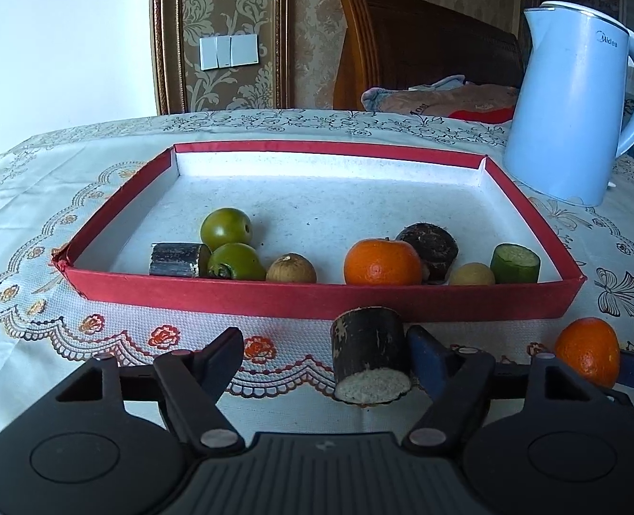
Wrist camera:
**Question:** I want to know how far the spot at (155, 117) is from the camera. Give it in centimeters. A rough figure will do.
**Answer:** 57

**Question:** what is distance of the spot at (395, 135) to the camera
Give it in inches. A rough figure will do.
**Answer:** 18

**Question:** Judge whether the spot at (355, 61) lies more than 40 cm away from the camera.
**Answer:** yes

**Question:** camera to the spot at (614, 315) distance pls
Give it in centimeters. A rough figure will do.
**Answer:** 19

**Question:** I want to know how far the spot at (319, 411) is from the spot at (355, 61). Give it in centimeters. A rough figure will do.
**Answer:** 116

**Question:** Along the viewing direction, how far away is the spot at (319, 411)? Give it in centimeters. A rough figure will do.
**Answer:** 15

